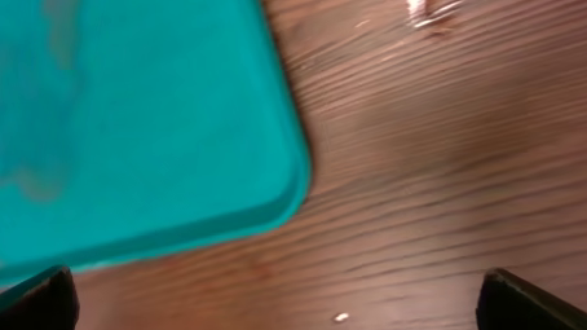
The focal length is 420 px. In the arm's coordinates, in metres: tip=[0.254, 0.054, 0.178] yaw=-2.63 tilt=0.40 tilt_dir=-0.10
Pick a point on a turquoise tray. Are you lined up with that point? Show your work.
Turquoise tray: pixel (79, 89)
Where the gripper would land: (372, 136)
Gap right in the picture ≈ -0.233 m
Gap up in the picture ≈ 0.021 m
Picture right, in the arm's axes = (cos(yaw), sin(yaw)) = (cos(-2.63), sin(-2.63)) = (-0.872, -0.490)
Picture up, in the arm's axes = (-sin(yaw), cos(yaw)) = (0.490, -0.872)
Move = gap right * picture right + gap up * picture up = -0.233 * (-0.872, -0.490) + 0.021 * (0.490, -0.872) = (0.213, 0.096) m
New position = tip + move = (0.254, 0.054) + (0.213, 0.096) = (0.467, 0.150) m
Length of the move = sqrt(0.213^2 + 0.096^2) = 0.234 m
Lined up (within 0.02 m)? 0.234 >= 0.02, so no
